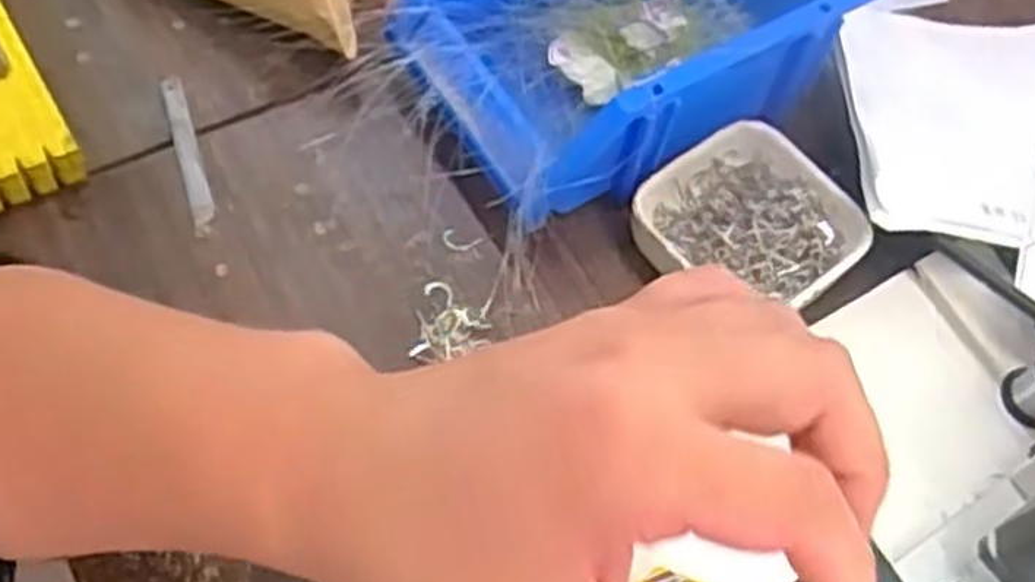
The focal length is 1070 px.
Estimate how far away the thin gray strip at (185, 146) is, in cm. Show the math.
Edges: (168, 77), (209, 231)
True span: about 6.9 cm
Apparent span = sqrt((209 - 168)^2 + (231 - 77)^2) = 159 px
Depth = focal length * true span / apparent span = 1070 * 6.9 / 159 = 46.4 cm
